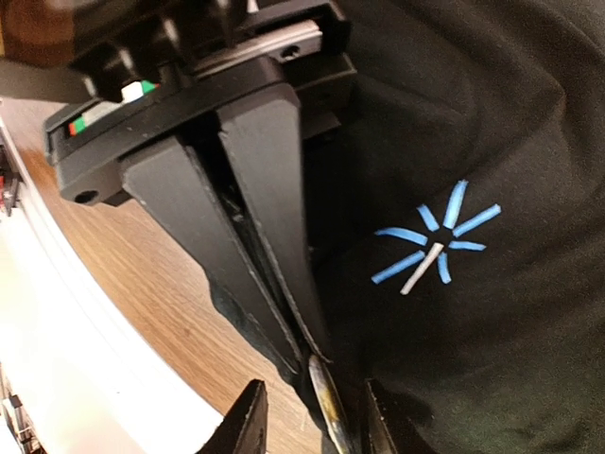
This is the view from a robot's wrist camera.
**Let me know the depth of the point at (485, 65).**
Around 4.7 inches.

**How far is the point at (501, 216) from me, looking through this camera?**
Its depth is about 4.8 inches.

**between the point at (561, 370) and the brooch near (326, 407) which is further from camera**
The point at (561, 370) is the more distant one.

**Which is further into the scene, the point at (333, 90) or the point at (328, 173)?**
My answer is the point at (328, 173).

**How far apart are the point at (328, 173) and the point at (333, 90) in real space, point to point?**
~2.0 inches

